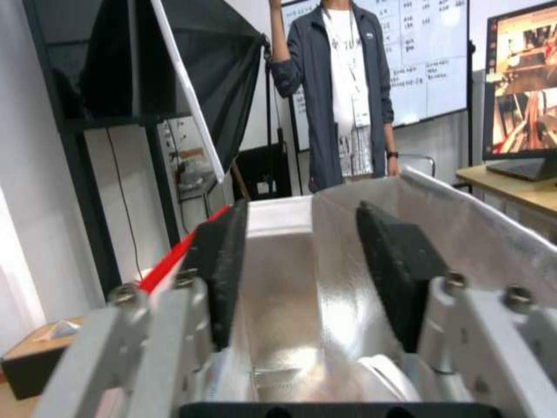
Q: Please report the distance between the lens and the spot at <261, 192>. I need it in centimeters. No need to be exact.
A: 282 centimeters.
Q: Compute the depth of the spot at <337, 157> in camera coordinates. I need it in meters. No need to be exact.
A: 1.31 meters.
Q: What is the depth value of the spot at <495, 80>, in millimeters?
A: 841 millimeters.
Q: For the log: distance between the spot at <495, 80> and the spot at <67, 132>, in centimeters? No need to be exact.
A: 121 centimeters.
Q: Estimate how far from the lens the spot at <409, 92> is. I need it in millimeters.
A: 2529 millimeters.
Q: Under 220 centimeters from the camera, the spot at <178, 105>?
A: Yes.
